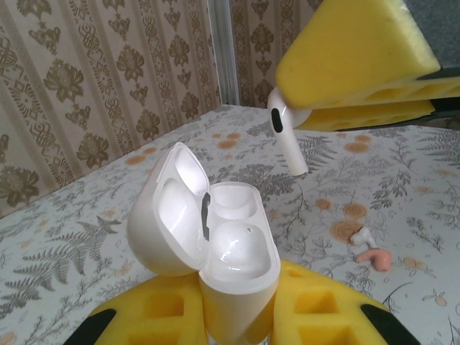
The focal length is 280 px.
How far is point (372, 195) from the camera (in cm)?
36.8
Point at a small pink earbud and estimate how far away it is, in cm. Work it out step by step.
Pixel: (381, 256)
Endpoints: (364, 252), (390, 264)
Span in the image = √((390 − 364)² + (264 − 252)²) = 29 px
Actual span ≈ 2.6 cm
Distance = focal length × actual span ÷ span in the image = 280 × 2.6 ÷ 29 = 25.1 cm
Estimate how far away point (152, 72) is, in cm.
63.0
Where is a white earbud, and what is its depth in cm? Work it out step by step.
Pixel: (363, 236)
Endpoints: (355, 245), (372, 236)
Span in the image = √((372 − 355)² + (245 − 236)²) = 19 px
Actual span ≈ 2.2 cm
Distance = focal length × actual span ÷ span in the image = 280 × 2.2 ÷ 19 = 32.4 cm
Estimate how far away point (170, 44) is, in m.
0.652
